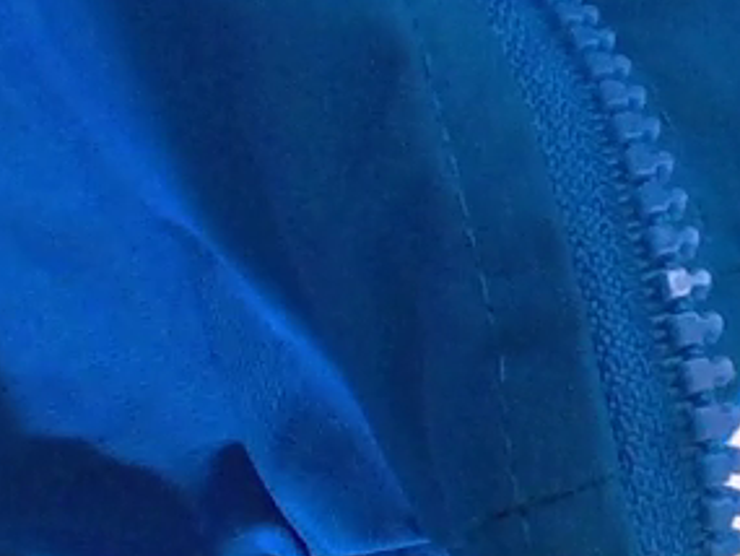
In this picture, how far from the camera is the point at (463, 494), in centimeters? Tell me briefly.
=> Roughly 8.2cm.
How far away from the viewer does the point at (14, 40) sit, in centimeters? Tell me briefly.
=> It's about 11.3cm away.
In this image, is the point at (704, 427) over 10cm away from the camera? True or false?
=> false
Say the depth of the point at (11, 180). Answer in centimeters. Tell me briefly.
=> Approximately 11.8cm.
